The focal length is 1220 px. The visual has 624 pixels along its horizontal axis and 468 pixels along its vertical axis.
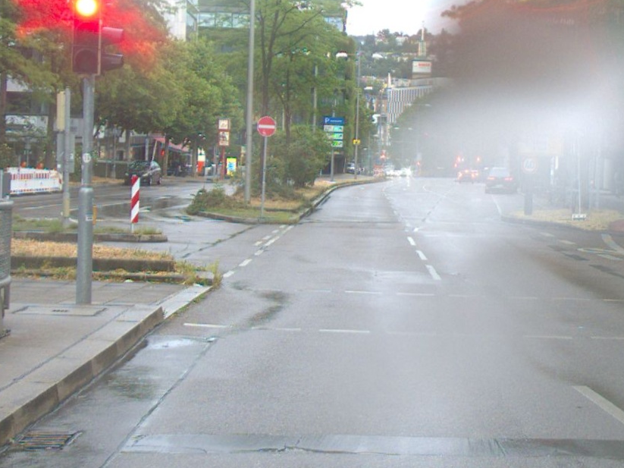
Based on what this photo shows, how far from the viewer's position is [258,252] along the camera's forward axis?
23823 mm

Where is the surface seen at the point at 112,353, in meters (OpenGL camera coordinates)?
(-1.59, -0.92, -10.02)

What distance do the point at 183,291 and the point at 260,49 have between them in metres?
38.2

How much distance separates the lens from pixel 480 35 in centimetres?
4125

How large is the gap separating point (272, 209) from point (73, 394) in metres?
33.7

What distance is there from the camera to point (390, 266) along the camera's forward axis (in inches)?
809

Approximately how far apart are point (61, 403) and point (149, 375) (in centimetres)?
148

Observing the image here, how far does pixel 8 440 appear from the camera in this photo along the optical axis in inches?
281

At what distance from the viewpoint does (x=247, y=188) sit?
44.7 m

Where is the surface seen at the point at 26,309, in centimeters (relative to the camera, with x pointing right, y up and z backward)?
(-273, -69, -1197)

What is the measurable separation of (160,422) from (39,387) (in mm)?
864

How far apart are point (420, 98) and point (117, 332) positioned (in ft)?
104

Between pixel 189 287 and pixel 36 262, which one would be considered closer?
pixel 189 287

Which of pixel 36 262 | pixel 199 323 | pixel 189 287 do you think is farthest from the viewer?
pixel 36 262

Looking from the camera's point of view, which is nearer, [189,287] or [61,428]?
[61,428]

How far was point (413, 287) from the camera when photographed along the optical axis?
1706 cm

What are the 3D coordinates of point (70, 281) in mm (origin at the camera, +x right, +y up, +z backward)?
(-3169, -586, -16415)

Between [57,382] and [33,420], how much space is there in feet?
2.37

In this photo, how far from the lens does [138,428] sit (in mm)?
7726

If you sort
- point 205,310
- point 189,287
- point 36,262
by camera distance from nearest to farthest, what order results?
point 205,310 → point 189,287 → point 36,262

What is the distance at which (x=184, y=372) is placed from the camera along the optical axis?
385 inches

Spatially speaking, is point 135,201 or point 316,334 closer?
point 316,334

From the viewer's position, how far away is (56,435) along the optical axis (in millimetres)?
7492
